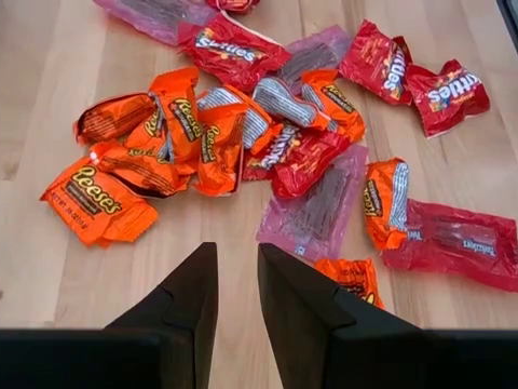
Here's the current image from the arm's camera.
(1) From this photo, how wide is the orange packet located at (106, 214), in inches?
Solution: Just about 1.8 inches.
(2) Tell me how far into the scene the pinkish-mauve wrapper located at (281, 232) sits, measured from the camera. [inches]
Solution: Its depth is about 10.3 inches.
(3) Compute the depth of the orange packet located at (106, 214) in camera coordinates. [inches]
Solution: That's 9.5 inches.
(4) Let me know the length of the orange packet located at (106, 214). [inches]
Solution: About 2.8 inches.
